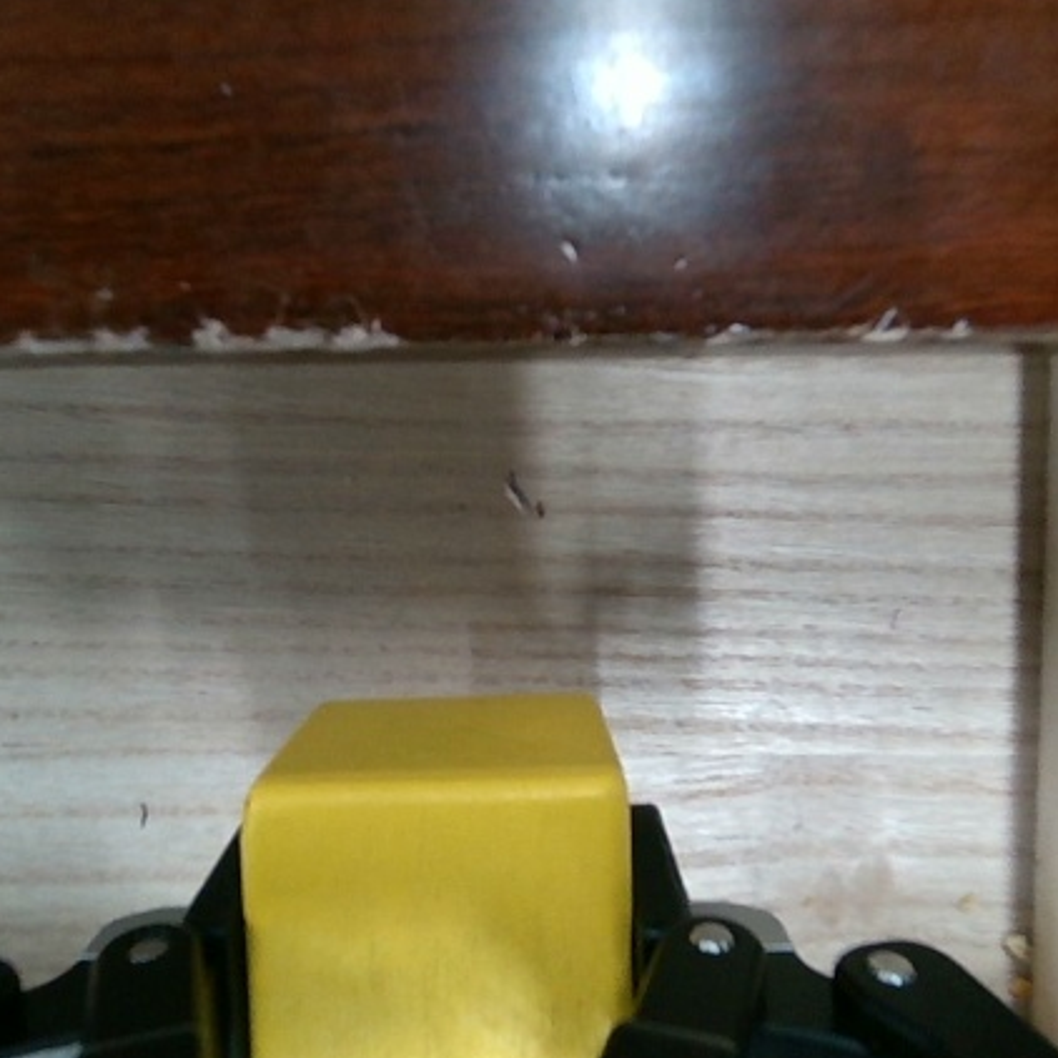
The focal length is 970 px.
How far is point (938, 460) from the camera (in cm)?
19.4
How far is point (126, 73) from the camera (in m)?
0.104
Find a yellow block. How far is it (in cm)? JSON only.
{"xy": [437, 843], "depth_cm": 12.6}
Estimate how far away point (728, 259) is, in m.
0.104
